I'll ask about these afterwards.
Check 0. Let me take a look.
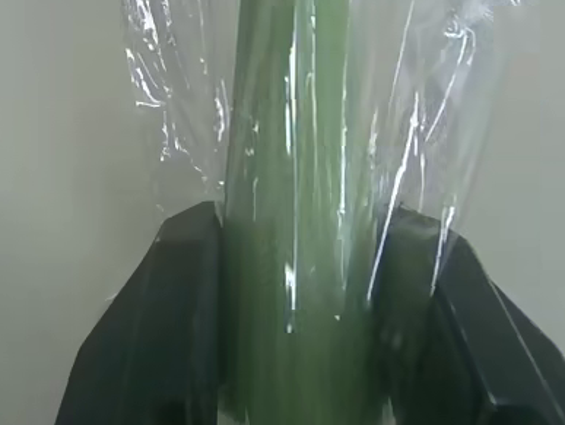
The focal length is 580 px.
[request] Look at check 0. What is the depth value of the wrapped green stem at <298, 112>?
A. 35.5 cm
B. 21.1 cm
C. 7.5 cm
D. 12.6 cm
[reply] C
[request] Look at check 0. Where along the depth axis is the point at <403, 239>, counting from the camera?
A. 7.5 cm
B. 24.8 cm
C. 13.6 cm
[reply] A
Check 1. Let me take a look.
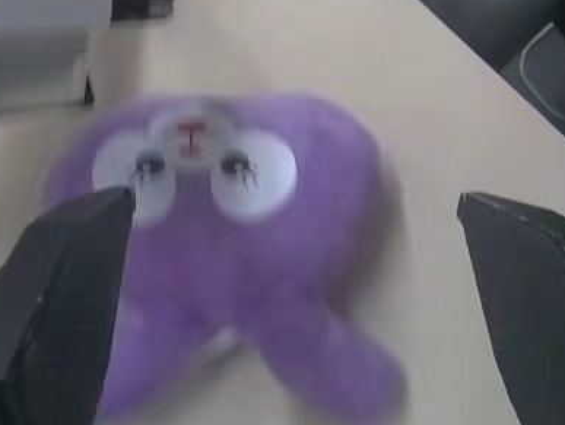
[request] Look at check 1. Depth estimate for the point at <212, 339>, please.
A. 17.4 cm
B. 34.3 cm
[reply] A
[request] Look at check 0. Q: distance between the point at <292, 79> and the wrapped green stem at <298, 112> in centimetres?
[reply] 0.4 cm.
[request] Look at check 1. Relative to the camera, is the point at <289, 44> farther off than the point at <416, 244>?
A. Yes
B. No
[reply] A
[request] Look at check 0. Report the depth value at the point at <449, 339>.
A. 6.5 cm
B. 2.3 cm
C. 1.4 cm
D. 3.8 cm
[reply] A
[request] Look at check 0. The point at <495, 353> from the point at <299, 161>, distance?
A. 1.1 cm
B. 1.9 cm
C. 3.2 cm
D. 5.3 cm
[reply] C
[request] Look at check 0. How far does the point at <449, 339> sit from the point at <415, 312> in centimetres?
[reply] 0.6 cm.
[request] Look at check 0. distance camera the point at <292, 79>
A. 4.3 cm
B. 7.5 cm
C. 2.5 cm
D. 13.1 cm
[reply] B
